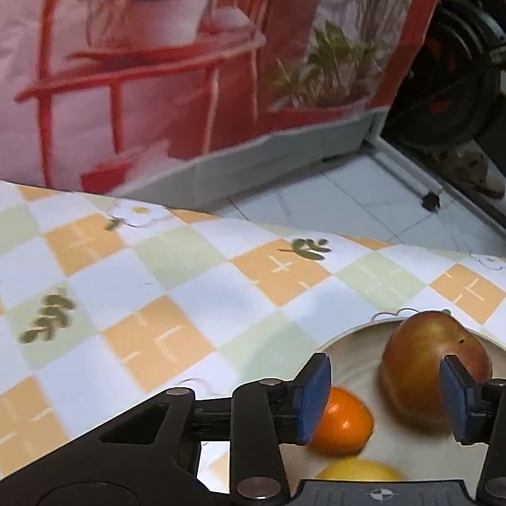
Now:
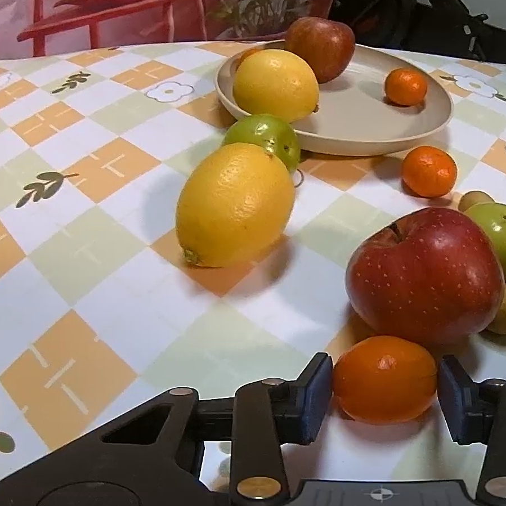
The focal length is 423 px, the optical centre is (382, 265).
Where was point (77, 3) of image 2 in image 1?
[96, 58]
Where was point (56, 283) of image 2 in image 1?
out of view
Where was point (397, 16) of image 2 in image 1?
[474, 104]
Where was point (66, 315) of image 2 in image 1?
out of view
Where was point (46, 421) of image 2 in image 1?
out of view
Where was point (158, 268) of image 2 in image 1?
out of view
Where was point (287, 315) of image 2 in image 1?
out of view
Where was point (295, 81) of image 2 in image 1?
out of view
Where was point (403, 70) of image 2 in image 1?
out of view
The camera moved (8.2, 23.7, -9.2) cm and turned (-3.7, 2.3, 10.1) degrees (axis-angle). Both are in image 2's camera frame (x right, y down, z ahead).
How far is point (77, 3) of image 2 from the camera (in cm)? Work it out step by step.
Match in image 1: (96, 58)
Lens distortion: too large to triangulate
Depth by eye ≈ 51.2 cm
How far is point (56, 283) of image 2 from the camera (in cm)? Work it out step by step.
Match in image 1: out of view, so can't triangulate
Depth by eye ≈ 17.0 cm
